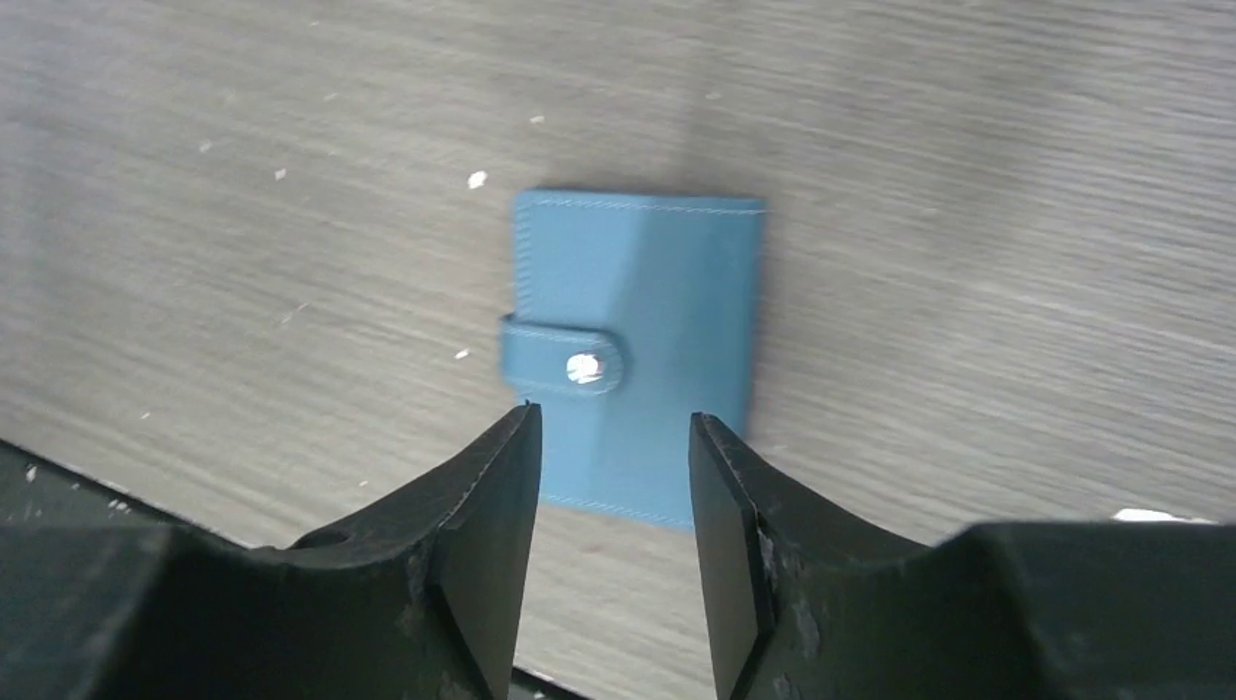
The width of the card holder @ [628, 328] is 0.079 m.
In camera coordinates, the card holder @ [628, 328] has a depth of 0.193 m.
